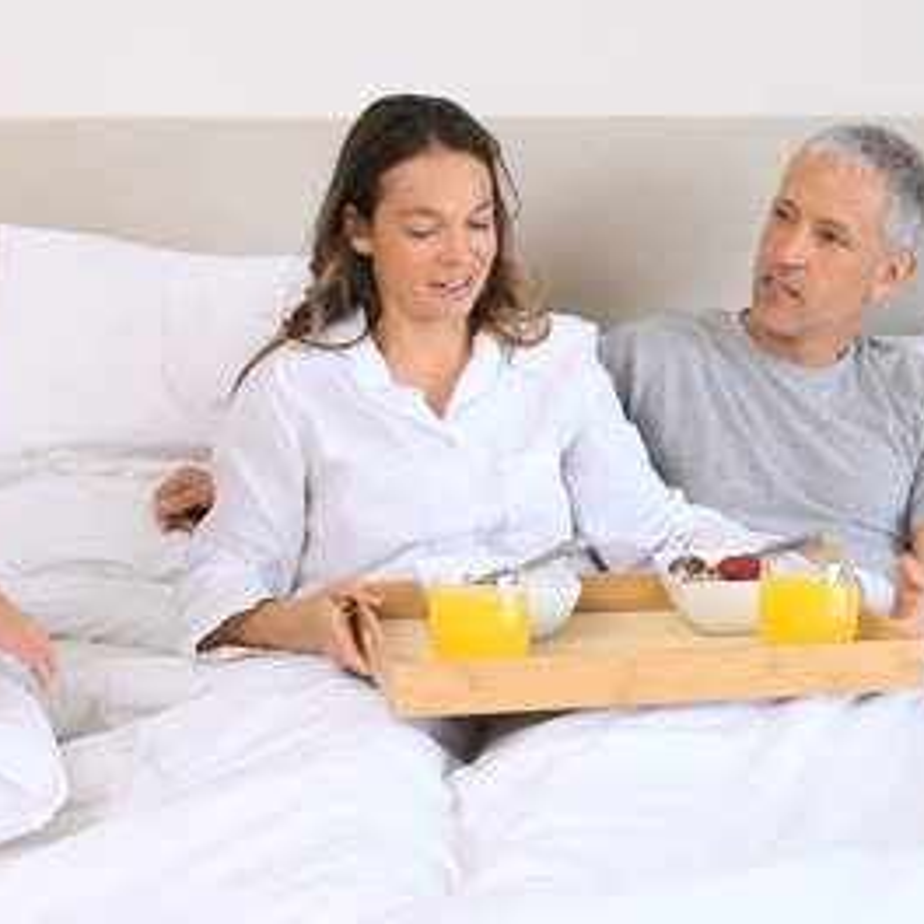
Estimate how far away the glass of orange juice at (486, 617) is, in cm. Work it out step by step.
Edges: (427, 621), (531, 621)
Real span ≈ 9.8 cm
Apparent span = 531 − 427 = 104 px
Focal length ≈ 1820 px
Distance = focal length × real span / apparent span = 1820 × 9.8 / 104 = 171.5 cm
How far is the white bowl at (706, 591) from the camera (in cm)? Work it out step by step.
Edges: (661, 583), (758, 583)
Real span ≈ 9.8 cm
Apparent span = 758 − 661 = 97 px
Distance = focal length × real span / apparent span = 1820 × 9.8 / 97 = 183.9 cm
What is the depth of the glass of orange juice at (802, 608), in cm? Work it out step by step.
Edges: (756, 603), (861, 603)
Real span ≈ 10.2 cm
Apparent span = 861 − 756 = 105 px
Distance = focal length × real span / apparent span = 1820 × 10.2 / 105 = 176.8 cm
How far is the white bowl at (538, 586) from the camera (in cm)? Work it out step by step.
Edges: (418, 582), (580, 597)
Real span ≈ 16.5 cm
Apparent span = √((580 − 418)² + (597 − 582)²) = 163 px
Distance = focal length × real span / apparent span = 1820 × 16.5 / 163 = 184.2 cm
